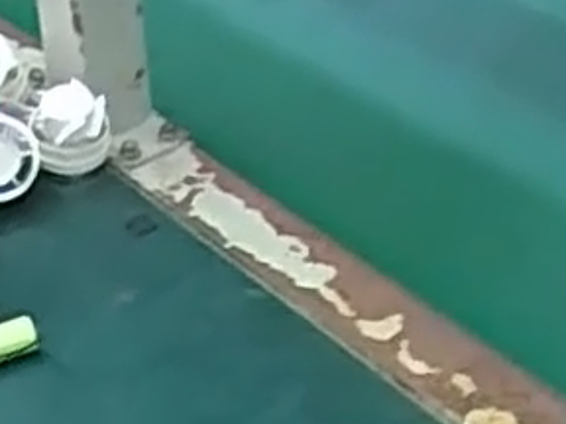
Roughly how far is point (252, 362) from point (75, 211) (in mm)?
144

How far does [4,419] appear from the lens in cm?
52.2

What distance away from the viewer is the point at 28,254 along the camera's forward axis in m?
0.603

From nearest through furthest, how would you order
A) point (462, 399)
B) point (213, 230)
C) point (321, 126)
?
point (462, 399)
point (213, 230)
point (321, 126)

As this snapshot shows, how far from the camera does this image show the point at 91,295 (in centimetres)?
57.4

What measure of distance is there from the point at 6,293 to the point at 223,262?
9.9cm

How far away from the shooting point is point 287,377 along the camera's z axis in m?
0.529

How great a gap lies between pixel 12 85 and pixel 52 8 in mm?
59

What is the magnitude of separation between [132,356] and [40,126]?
0.148m

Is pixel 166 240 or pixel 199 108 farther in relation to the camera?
pixel 199 108

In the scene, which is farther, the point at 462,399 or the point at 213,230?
the point at 213,230

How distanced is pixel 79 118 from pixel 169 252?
0.087 meters

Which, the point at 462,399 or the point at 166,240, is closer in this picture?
the point at 462,399

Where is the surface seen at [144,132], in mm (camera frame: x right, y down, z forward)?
(-71, -41, 675)

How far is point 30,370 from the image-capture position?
1.782ft

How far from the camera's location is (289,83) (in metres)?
0.817

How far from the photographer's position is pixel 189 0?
0.851 metres

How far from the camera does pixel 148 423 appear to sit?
517 millimetres

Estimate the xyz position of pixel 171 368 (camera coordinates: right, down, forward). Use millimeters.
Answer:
(-45, 64, 537)

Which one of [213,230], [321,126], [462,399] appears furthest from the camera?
[321,126]

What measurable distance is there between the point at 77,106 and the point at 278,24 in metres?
0.208

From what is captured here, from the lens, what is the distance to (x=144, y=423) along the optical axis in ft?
1.701

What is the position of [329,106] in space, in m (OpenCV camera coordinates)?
(0.027, -0.063, 0.799)
